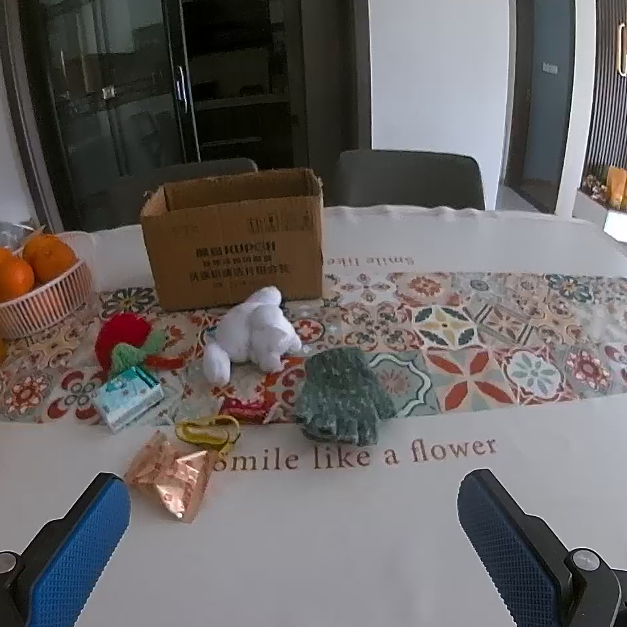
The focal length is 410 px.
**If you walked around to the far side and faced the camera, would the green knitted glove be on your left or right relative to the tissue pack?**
left

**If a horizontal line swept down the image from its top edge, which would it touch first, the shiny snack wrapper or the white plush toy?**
the white plush toy

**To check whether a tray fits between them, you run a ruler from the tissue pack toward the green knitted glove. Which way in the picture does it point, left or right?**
right

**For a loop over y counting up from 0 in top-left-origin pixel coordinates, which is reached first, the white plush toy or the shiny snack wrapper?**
the white plush toy

